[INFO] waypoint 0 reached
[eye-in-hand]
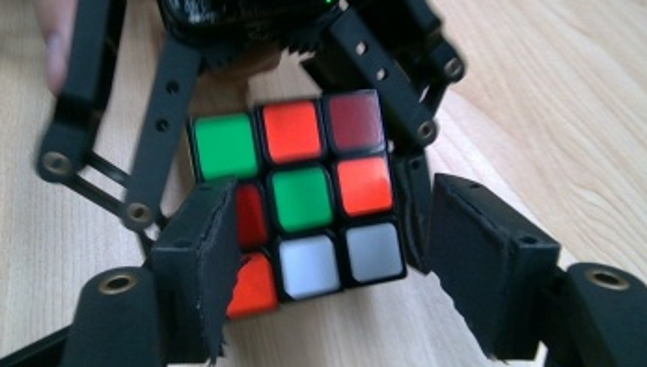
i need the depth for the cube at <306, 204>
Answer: 0.093 metres.
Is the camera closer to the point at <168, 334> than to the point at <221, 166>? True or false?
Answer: True.
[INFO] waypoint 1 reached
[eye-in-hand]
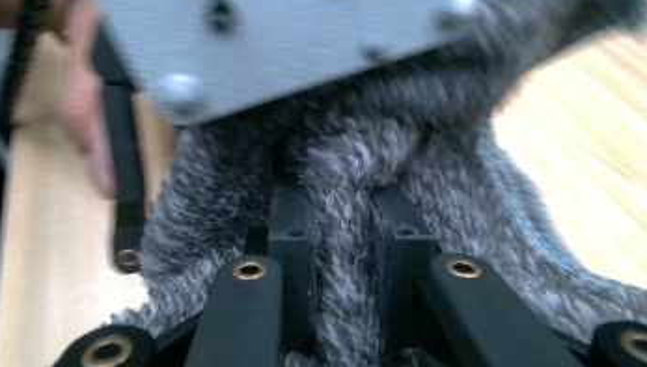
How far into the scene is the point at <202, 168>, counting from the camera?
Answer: 0.085 metres.
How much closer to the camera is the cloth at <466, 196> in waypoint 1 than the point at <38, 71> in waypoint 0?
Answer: 0.089 metres.
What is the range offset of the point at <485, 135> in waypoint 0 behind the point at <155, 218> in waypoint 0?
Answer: 0.114 metres.
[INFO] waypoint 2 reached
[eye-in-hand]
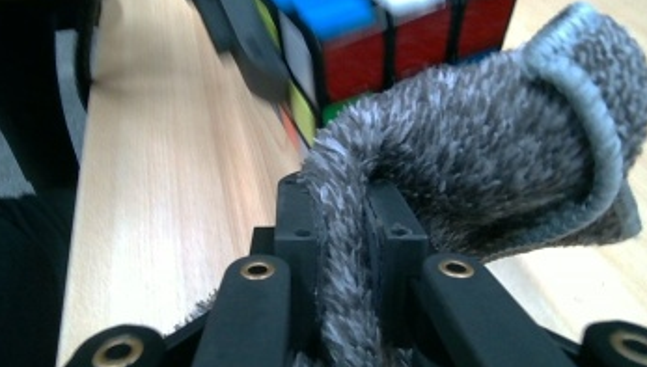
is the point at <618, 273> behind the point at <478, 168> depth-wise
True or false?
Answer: True.
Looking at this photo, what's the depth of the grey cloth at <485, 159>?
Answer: 0.088 metres.
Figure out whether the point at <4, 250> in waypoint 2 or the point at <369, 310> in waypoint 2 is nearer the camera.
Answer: The point at <369, 310> in waypoint 2.
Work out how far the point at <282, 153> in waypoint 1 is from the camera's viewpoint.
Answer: 0.092 metres.
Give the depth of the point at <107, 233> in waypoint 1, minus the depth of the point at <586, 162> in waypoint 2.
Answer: 0.115 metres.
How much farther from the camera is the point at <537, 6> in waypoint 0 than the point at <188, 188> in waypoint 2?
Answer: 0.046 metres.
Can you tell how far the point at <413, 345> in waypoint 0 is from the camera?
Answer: 0.158 metres.
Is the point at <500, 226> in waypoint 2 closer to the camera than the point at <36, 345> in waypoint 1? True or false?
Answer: True.
